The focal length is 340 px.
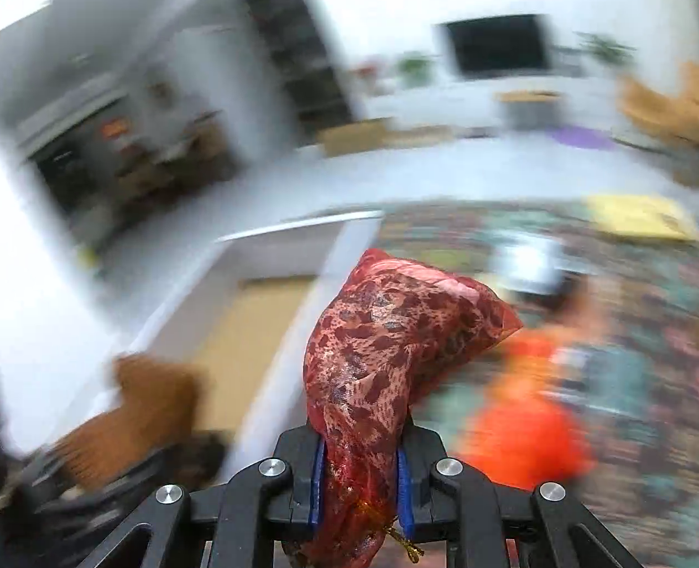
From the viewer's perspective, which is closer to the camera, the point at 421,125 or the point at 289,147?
the point at 421,125

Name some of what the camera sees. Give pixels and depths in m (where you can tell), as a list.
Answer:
- patterned rug (692, 446)
- red patterned sheer pouch (387, 346): 0.098 m

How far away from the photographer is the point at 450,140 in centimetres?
254.3

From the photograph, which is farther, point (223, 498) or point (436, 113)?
point (436, 113)

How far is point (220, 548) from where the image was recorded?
0.046 metres

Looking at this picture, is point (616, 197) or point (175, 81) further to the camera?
point (175, 81)

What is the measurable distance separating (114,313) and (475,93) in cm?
336.7

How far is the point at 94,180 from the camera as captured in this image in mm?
2860

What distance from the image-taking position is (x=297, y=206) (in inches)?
96.84

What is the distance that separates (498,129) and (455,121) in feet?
1.160

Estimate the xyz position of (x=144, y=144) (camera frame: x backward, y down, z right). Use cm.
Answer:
(-309.9, -161.4, -227.9)

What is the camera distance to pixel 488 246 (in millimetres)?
516

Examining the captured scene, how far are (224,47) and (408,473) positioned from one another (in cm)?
413.8

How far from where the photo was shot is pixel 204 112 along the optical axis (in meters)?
3.235

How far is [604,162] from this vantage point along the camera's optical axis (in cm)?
158.7

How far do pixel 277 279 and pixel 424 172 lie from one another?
1.833m

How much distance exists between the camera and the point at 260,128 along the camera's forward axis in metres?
3.583

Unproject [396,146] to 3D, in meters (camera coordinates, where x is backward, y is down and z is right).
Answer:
(-2.777, -1.193, 0.401)
